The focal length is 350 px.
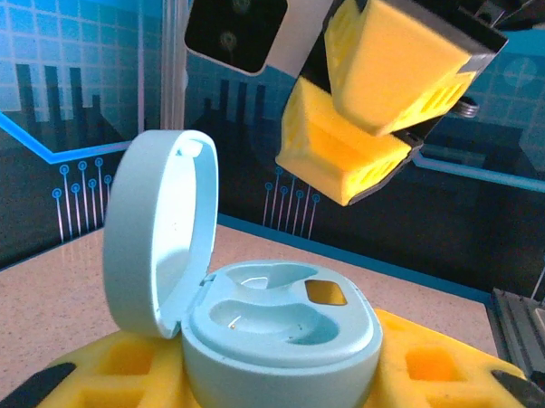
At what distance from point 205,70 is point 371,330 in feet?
2.548

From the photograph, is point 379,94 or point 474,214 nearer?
point 379,94

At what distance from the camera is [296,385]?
52 mm

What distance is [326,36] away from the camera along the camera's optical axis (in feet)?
0.430

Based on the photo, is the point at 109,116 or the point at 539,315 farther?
the point at 109,116

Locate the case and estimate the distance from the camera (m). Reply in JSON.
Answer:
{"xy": [281, 332], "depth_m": 0.070}

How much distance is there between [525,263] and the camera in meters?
0.612

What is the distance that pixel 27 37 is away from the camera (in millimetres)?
508

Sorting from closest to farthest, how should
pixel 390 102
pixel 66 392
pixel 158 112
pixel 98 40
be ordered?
pixel 66 392 → pixel 390 102 → pixel 98 40 → pixel 158 112

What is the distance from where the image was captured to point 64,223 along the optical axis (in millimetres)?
642

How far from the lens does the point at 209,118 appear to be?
0.785 meters

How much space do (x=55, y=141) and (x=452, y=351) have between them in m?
0.669

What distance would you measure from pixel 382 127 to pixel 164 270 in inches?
2.63

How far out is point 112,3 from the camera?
617 millimetres

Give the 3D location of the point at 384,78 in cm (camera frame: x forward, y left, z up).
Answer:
(9.6, -3.1, 3.5)

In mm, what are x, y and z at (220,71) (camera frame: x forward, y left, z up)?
(743, 110, 280)

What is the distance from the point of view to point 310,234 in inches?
30.20

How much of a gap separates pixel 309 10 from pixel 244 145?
1.999 ft
